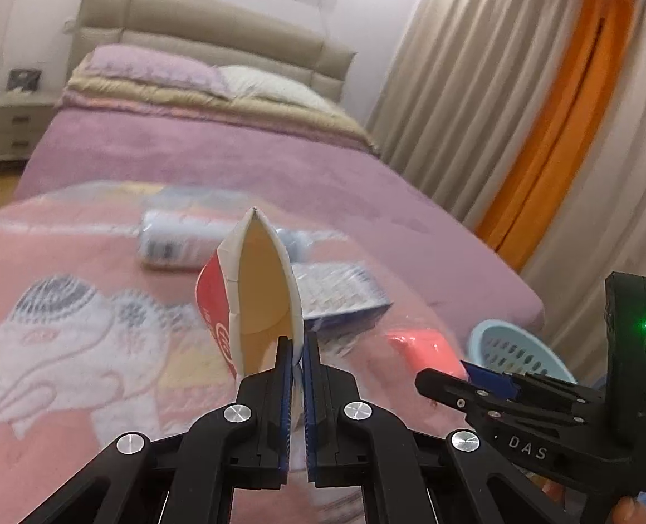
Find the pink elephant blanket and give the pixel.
<38, 337>

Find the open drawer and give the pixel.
I don't see the open drawer anywhere in the frame.

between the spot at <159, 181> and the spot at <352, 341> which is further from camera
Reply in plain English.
It would be the spot at <159, 181>.

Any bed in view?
yes

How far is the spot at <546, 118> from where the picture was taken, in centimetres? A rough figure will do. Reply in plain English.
The depth is 157 cm.

